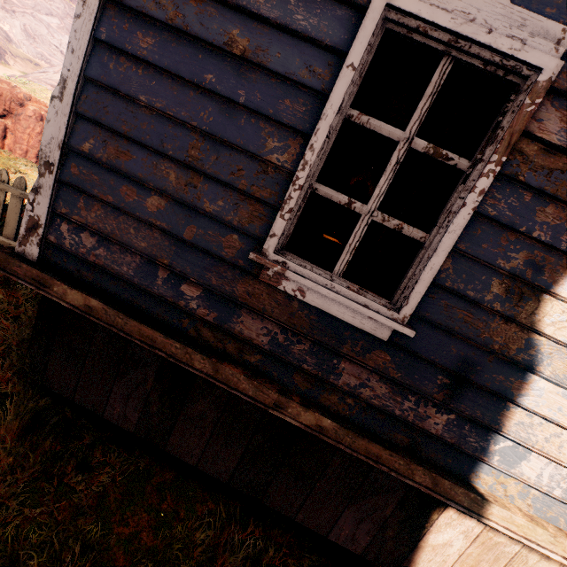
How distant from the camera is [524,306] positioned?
5.17ft

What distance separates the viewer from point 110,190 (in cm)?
181

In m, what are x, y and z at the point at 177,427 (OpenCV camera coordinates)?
(-0.82, 1.12, 2.21)

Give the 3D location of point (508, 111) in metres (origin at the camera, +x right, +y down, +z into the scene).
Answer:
(1.15, -0.88, 1.44)

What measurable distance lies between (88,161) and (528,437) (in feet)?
10.5

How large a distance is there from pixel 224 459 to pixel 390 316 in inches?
66.1

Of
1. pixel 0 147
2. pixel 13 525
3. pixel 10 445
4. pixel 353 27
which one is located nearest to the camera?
pixel 353 27

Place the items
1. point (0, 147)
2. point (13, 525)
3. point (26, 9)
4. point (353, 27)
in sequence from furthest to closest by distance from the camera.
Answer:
1. point (26, 9)
2. point (0, 147)
3. point (13, 525)
4. point (353, 27)

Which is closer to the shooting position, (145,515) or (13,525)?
(13,525)

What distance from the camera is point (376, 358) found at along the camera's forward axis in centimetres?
175

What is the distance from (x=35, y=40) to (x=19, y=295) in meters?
72.6

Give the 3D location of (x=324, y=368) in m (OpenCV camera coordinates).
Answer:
(0.26, 0.55, 1.82)

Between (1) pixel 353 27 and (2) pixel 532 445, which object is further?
(2) pixel 532 445

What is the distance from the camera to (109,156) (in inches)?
69.6

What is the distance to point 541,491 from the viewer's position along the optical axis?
175 cm

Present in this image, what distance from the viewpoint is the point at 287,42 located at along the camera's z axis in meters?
1.52

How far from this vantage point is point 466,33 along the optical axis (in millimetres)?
1356

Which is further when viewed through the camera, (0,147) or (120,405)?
(0,147)

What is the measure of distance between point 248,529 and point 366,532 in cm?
88

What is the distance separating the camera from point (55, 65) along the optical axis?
49750mm

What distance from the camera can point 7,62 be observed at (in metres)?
38.3

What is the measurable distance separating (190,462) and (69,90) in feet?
8.84

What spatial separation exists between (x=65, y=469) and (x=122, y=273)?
1415 mm
